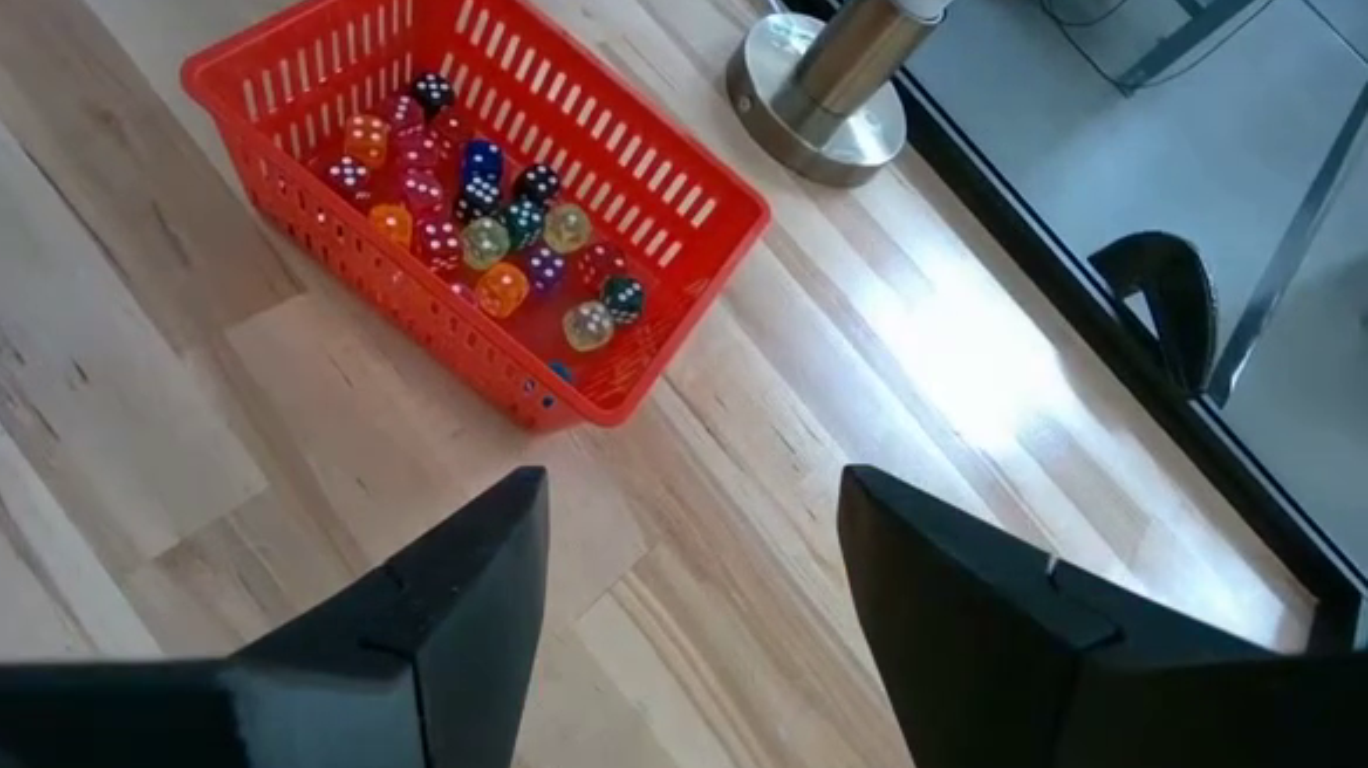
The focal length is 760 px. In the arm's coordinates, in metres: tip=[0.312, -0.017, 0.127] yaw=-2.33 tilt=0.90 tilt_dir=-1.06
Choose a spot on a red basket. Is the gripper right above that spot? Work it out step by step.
Red basket: pixel (422, 15)
Spot straight below the gripper: (504, 629)
Error right in the image ≈ -0.056 m
Error up in the image ≈ 0.201 m
Image right, in the arm's axes = (cos(yaw), sin(yaw)) = (cos(-2.33), sin(-2.33)) = (-0.688, -0.725)
Image up, in the arm's axes = (-sin(yaw), cos(yaw)) = (0.725, -0.688)
Move = error right × image right + error up × image up = -0.056 × (-0.688, -0.725) + 0.201 × (0.725, -0.688) = (0.184, -0.098) m
Target = tip + move = (0.312, -0.017) + (0.184, -0.098) = (0.496, -0.115) m
Length of the move = √(0.184² + (-0.098)²) = 0.208 m
Lined up (within 0.02 m)? 0.208 ≥ 0.02, so no
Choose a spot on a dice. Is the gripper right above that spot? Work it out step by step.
Dice: pixel (502, 291)
Spot straight below the gripper: (504, 629)
Error right in the image ≈ -0.013 m
Error up in the image ≈ 0.109 m
Image right, in the arm's axes = (cos(yaw), sin(yaw)) = (cos(-2.33), sin(-2.33)) = (-0.688, -0.725)
Image up, in the arm's axes = (-sin(yaw), cos(yaw)) = (0.725, -0.688)
Move = error right × image right + error up × image up = -0.013 × (-0.688, -0.725) + 0.109 × (0.725, -0.688) = (0.088, -0.066) m
Target = tip + move = (0.312, -0.017) + (0.088, -0.066) = (0.400, -0.083) m
Length of the move = √(0.088² + (-0.066)²) = 0.110 m
Lined up (within 0.02 m)? 0.110 ≥ 0.02, so no
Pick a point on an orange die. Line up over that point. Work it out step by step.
Orange die: pixel (366, 141)
Spot straight below the gripper: (504, 629)
Error right in the image ≈ -0.066 m
Error up in the image ≈ 0.155 m
Image right, in the arm's axes = (cos(yaw), sin(yaw)) = (cos(-2.33), sin(-2.33)) = (-0.688, -0.725)
Image up, in the arm's axes = (-sin(yaw), cos(yaw)) = (0.725, -0.688)
Move = error right × image right + error up × image up = -0.066 × (-0.688, -0.725) + 0.155 × (0.725, -0.688) = (0.158, -0.059) m
Target = tip + move = (0.312, -0.017) + (0.158, -0.059) = (0.470, -0.076) m
Length of the move = √(0.158² + (-0.059)²) = 0.169 m
Lined up already (within 0.02 m)? 0.169 ≥ 0.02, so no
